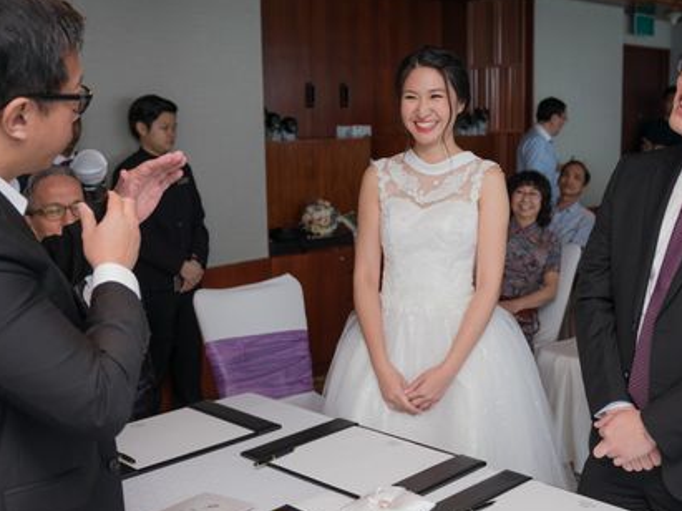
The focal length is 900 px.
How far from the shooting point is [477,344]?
8.97ft

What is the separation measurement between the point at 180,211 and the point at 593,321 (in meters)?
2.82

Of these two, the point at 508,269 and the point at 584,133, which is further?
the point at 584,133

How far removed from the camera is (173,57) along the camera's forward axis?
484 centimetres

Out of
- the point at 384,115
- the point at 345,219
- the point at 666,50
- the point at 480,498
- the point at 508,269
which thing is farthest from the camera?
the point at 666,50

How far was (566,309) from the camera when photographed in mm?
4293

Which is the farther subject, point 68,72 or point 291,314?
point 291,314

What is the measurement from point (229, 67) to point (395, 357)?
9.37 ft

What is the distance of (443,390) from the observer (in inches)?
104

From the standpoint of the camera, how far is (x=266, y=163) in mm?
5599

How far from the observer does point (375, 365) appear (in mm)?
2672

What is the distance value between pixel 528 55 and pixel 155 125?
4443 millimetres

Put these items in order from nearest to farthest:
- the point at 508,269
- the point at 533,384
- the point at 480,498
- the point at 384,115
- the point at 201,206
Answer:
the point at 480,498
the point at 533,384
the point at 508,269
the point at 201,206
the point at 384,115

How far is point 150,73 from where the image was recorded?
15.5 feet

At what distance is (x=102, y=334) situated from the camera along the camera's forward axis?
122cm

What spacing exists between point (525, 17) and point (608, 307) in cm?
617

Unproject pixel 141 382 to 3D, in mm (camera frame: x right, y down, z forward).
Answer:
(-623, 398, 2807)

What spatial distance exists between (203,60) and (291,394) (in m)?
2.38

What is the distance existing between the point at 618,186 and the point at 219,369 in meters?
1.56

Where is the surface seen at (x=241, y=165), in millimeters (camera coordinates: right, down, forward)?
(-580, -527, 5272)

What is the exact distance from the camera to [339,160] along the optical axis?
6156 mm

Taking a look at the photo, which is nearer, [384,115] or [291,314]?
[291,314]

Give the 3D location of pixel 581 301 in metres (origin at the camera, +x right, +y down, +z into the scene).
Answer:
(0.59, 0.11, 2.17)
